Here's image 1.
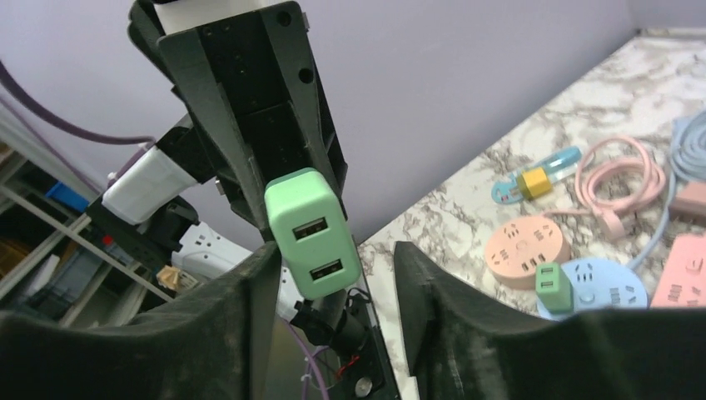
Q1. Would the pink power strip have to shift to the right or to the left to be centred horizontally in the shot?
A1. left

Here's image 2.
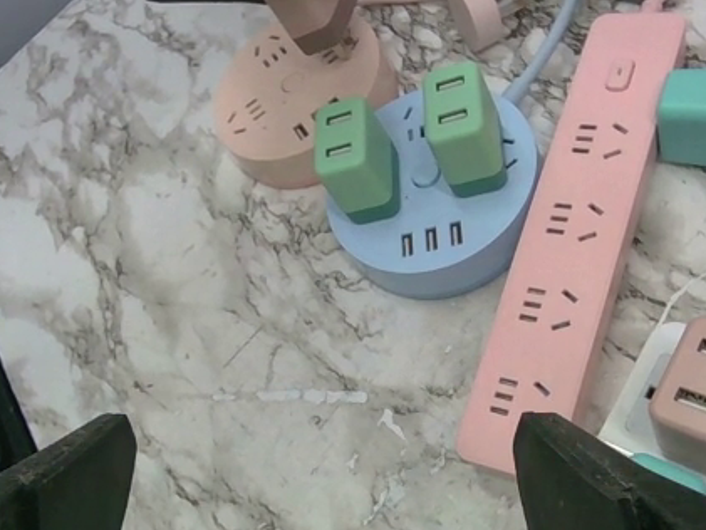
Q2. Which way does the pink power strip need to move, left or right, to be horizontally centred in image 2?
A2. left

